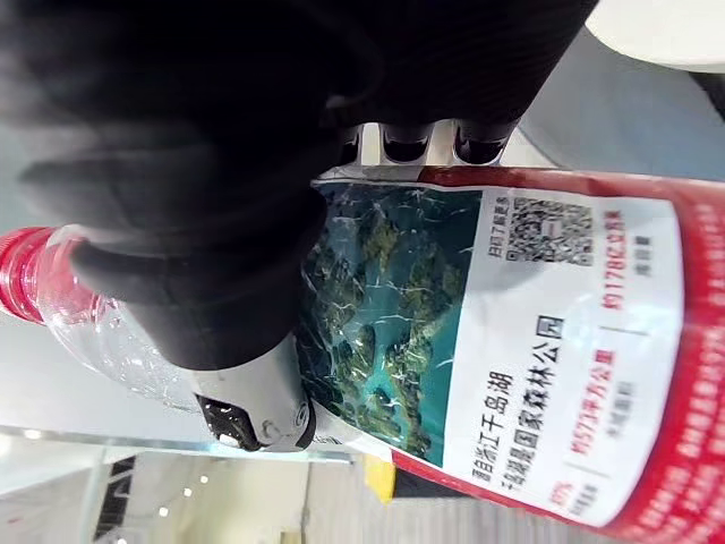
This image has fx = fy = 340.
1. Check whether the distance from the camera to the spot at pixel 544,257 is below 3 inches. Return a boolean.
true
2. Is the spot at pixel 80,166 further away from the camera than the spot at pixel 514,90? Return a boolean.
false
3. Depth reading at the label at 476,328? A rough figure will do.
approx. 3 inches
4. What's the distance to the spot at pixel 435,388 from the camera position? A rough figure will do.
approx. 3 inches
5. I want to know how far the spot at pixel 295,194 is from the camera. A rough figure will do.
approx. 2 inches
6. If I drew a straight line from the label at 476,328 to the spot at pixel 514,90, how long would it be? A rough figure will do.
approx. 2 inches
